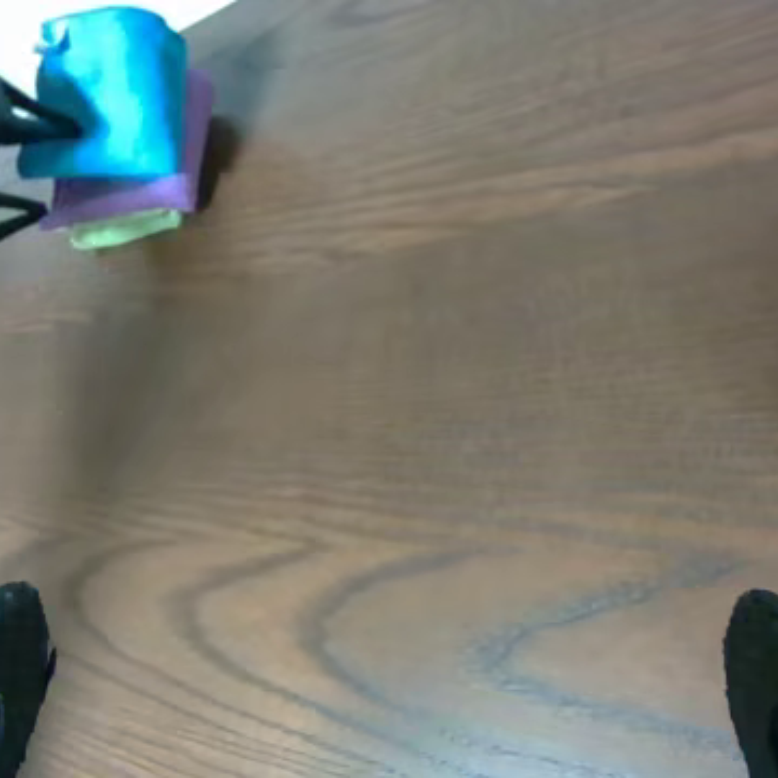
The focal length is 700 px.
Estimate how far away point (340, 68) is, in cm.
53.2
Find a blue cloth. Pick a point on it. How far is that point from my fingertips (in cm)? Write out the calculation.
Where the fingertips would meet: at (377, 643), depth ≈ 9.5 cm
Blue cloth: at (113, 68), depth ≈ 49.8 cm
Ahead = object depth - fingertip depth = 49.8 - 9.5 = 40.3 cm
Right of the fingertips ≈ -18.9 cm
Down from the fingertips ≈ -26.2 cm
Straight-line distance = sqrt(ahead^2 + right^2 + down^2) = sqrt(40.3^2 + (-18.9)^2 + (-26.2)^2) = 51.7 cm
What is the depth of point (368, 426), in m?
0.38
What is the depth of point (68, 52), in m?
0.51
